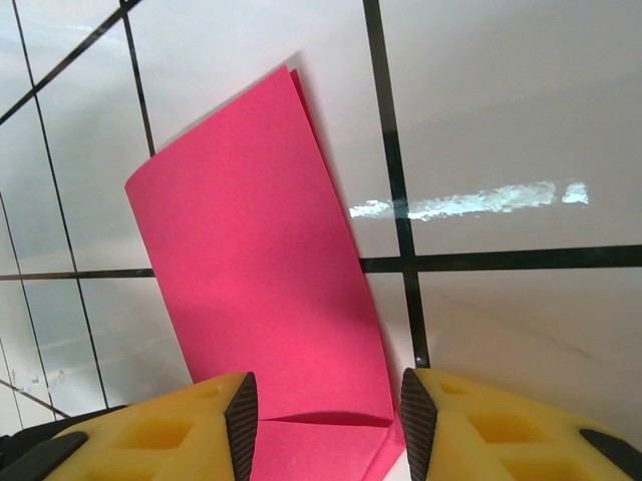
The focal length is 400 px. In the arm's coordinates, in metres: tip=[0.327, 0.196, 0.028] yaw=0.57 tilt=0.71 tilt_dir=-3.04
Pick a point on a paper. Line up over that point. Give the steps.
Paper: pixel (262, 272)
Going straight down, the gripper lands at: (368, 363)
Gap right in the picture ~ -0.039 m
Gap up in the picture ~ 0.020 m
Picture right, in the arm's axes = (cos(yaw), sin(yaw)) = (cos(0.57), sin(0.57)) = (0.842, 0.540)
Picture up, in the arm's axes = (-sin(yaw), cos(yaw)) = (-0.540, 0.842)
Move = gap right * picture right + gap up * picture up = -0.039 * (0.842, 0.540) + 0.020 * (-0.540, 0.842) = (-0.044, -0.004) m
New position = tip + move = (0.327, 0.196) + (-0.044, -0.004) = (0.283, 0.192) m
Distance to move = sqrt((-0.044)**2 + (-0.004)**2) = 0.044 m
Lined up to begin with (within 0.02 m)? 0.044 >= 0.02, so no
